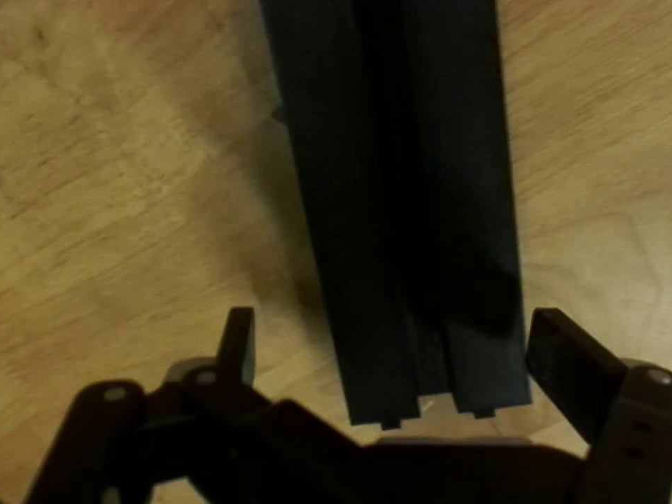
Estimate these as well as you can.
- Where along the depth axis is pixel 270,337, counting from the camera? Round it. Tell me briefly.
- The distance between the lens and pixel 270,337 is 20 centimetres.
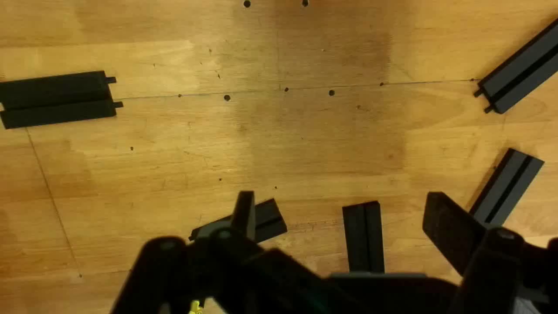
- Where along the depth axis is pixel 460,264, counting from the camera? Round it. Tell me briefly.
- The distance between the lens and pixel 460,264 is 13 centimetres.
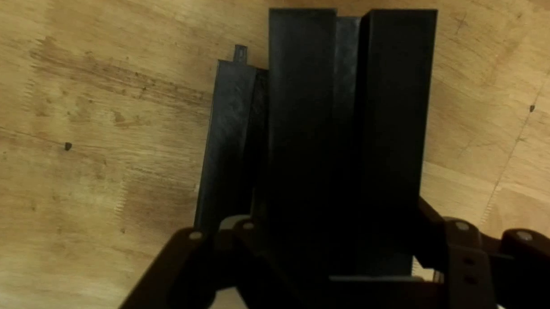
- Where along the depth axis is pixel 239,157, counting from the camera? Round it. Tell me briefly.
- The distance between the lens and pixel 239,157 is 22 centimetres.
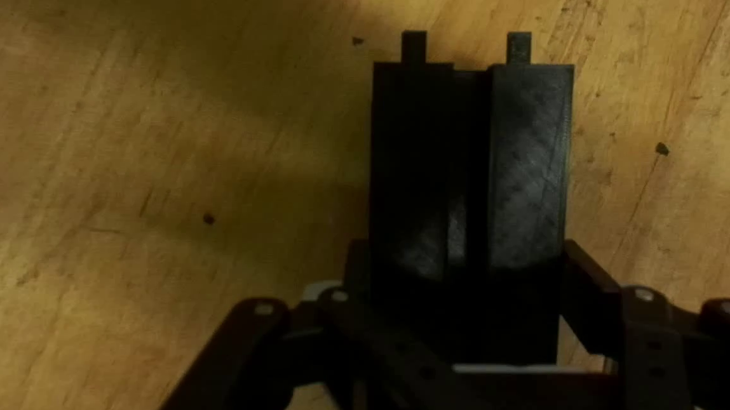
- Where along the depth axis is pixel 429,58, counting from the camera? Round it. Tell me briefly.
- The distance between the lens and pixel 429,58 is 19 centimetres.
